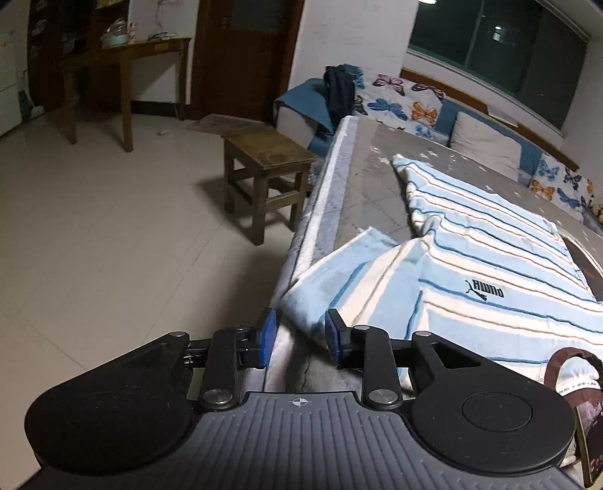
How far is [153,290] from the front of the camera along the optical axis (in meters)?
1.038

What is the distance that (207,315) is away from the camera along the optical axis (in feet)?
3.287

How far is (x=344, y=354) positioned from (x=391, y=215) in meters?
0.275

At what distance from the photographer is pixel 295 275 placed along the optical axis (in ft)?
0.766

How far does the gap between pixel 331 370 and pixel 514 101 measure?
339.2 centimetres

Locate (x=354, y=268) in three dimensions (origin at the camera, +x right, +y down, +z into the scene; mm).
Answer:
(47, 18, 239)

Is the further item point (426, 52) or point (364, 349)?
point (426, 52)

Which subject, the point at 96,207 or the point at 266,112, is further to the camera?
the point at 266,112

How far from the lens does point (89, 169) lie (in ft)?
5.273

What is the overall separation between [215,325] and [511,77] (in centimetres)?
359.3

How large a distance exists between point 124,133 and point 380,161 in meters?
2.091

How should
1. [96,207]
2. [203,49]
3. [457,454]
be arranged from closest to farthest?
1. [457,454]
2. [96,207]
3. [203,49]

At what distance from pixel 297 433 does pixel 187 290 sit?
113.1 centimetres

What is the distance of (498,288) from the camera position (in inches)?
10.27

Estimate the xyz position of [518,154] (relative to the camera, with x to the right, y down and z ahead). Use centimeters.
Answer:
(172.7, -73.4, 164.2)

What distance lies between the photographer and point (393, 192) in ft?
1.292

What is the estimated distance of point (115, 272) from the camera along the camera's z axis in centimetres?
105.8

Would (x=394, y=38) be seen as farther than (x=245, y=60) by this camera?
No

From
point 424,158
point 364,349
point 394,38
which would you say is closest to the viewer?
point 364,349

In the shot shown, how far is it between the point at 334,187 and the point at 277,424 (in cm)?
34.3

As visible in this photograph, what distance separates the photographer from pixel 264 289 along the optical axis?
1142 mm

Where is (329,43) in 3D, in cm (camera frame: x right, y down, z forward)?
(24.0, -165.5, 185.3)

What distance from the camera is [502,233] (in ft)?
1.164
